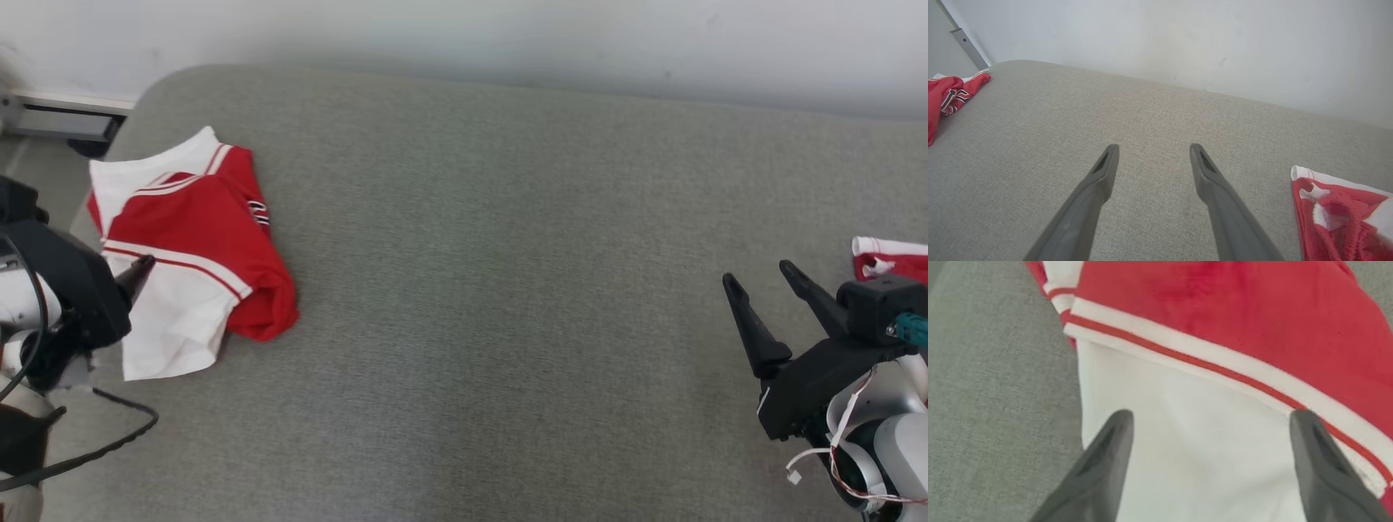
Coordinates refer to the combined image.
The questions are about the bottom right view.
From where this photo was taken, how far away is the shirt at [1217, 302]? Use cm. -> approx. 17.3cm
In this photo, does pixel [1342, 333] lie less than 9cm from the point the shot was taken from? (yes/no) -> no
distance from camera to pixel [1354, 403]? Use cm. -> approx. 14.6cm
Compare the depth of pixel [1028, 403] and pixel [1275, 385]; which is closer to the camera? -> pixel [1275, 385]
